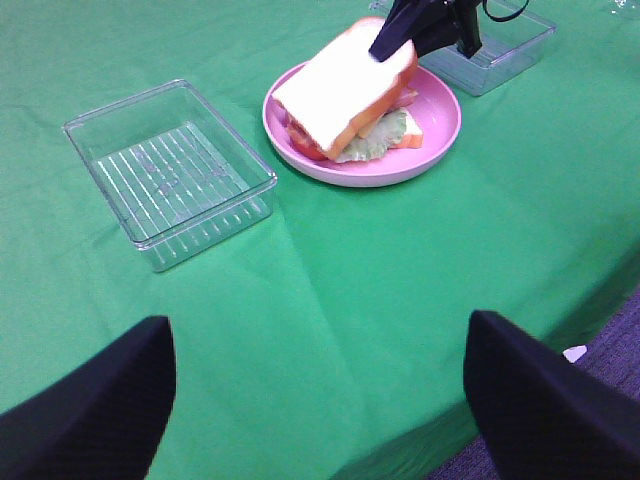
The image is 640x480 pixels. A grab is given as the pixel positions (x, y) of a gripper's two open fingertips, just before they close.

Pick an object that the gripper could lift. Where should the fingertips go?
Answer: [[195, 144], [241, 127]]

